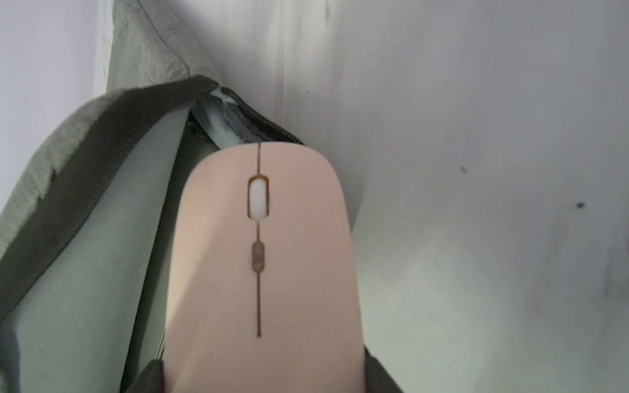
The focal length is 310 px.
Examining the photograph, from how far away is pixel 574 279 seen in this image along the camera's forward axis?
0.111 m

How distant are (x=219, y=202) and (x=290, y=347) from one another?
0.042 metres

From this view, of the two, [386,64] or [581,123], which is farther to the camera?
[386,64]

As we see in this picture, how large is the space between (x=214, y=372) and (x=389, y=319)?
95mm

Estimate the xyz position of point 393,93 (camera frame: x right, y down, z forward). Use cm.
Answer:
(3.3, -4.1, 14.3)

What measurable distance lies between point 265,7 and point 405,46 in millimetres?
96

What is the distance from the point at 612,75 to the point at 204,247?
0.407 ft

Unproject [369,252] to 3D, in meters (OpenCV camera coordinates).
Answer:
(0.025, 0.025, 0.154)

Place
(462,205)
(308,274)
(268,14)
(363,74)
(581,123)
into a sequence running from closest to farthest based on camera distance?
(308,274)
(581,123)
(462,205)
(363,74)
(268,14)

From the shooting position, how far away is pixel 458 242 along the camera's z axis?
13.1cm

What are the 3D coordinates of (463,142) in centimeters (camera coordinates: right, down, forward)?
(5.4, -1.9, 12.7)

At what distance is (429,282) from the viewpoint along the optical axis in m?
0.138

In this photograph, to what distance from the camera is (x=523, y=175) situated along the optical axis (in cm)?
11.7

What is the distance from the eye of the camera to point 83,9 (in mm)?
423

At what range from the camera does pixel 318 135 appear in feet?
0.553

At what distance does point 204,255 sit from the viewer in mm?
83

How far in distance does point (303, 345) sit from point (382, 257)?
78mm

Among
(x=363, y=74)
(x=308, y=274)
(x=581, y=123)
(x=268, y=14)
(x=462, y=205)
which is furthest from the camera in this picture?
(x=268, y=14)

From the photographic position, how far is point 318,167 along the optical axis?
97 mm

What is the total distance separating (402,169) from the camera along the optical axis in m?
0.142

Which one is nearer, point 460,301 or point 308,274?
point 308,274

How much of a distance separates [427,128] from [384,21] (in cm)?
4.9

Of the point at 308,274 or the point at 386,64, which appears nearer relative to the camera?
the point at 308,274
